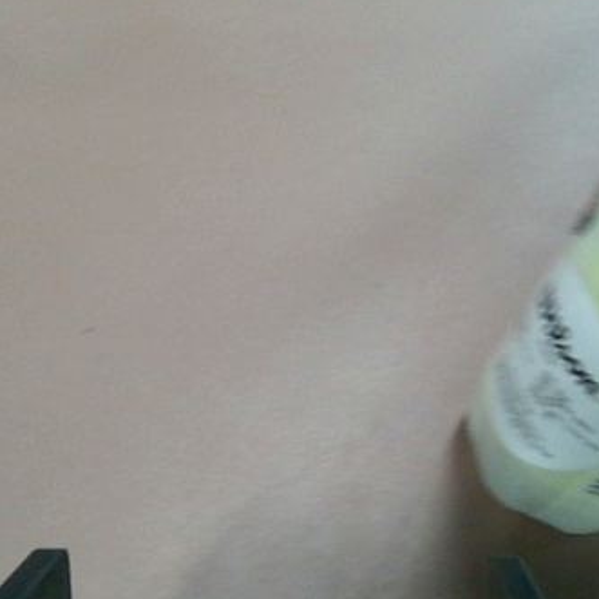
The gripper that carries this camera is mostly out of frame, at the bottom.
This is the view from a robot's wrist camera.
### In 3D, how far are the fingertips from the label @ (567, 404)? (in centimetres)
10 cm

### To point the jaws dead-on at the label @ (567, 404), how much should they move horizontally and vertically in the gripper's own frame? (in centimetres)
8 cm right, 4 cm up

